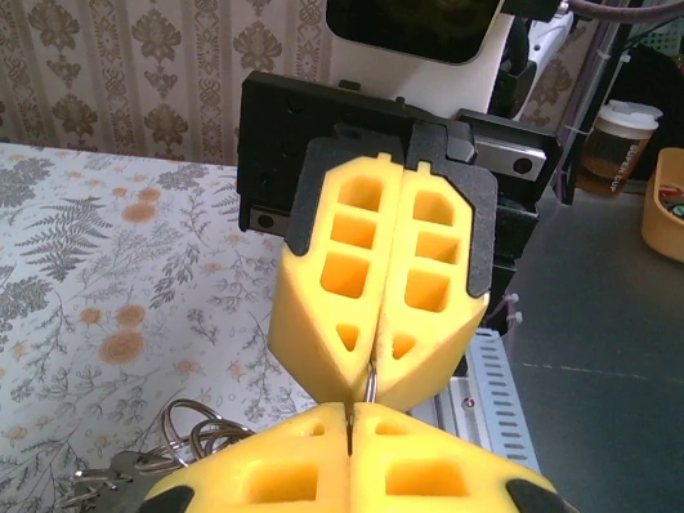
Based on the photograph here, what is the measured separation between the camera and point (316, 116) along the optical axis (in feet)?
0.491

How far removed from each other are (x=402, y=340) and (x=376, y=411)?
1.07 inches

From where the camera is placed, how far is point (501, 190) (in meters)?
0.168

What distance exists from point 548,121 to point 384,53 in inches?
27.92

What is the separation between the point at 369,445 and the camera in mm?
74

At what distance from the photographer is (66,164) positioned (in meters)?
0.702

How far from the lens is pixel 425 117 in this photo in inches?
5.84

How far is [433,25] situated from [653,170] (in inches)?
31.06

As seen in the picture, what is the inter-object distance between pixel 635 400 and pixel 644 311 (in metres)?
0.146

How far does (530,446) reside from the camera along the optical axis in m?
0.454

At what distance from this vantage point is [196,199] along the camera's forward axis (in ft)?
2.221

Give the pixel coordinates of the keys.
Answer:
(104, 487)

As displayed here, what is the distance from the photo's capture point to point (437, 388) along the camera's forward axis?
0.411 feet

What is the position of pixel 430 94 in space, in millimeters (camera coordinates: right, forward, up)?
(28, 157, 51)

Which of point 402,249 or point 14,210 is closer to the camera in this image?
point 402,249

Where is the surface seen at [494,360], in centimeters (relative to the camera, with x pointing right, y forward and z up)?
(15.8, 52.5, -10.8)

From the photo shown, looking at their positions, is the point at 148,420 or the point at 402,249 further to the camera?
the point at 148,420

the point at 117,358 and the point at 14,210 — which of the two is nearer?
the point at 117,358
